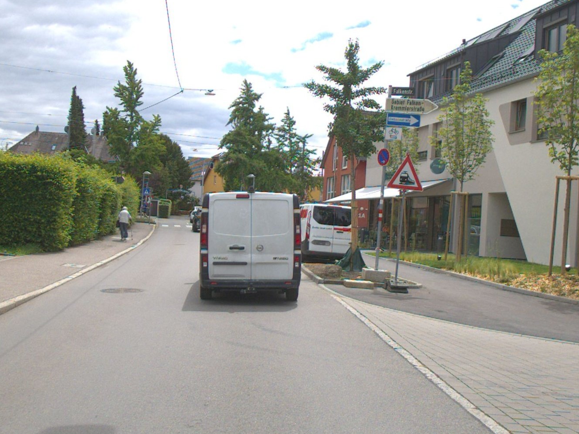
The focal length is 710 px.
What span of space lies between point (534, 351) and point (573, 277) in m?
8.55

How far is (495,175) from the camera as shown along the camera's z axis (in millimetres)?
30087

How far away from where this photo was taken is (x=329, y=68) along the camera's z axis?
1995 cm

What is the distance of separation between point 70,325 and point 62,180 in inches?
474

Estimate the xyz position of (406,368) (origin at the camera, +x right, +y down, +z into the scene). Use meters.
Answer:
(1.25, 1.53, 7.53)

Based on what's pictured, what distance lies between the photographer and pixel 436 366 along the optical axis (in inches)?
305

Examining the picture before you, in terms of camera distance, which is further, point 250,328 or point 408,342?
point 250,328

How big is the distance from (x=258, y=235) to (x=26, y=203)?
11102mm

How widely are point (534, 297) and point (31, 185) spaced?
556 inches

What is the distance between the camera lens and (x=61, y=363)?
750 cm

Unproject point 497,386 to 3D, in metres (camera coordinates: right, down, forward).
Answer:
(2.03, 1.58, 6.97)

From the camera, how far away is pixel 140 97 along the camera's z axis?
6376cm

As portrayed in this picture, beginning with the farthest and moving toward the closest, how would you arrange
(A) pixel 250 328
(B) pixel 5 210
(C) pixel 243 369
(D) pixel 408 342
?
(B) pixel 5 210 > (A) pixel 250 328 > (D) pixel 408 342 > (C) pixel 243 369

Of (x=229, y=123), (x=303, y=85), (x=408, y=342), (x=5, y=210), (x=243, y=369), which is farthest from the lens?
(x=229, y=123)

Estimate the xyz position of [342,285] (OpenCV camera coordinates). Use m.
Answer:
(1.21, 1.47, 16.08)

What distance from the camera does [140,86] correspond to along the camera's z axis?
2493 inches

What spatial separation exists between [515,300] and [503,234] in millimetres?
15571

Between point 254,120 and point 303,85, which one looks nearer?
point 303,85

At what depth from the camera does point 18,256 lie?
1918 cm

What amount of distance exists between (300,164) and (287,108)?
582cm

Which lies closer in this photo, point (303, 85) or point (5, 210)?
point (303, 85)

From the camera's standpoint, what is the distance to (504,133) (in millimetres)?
29621

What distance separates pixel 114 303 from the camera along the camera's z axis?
12.3 m
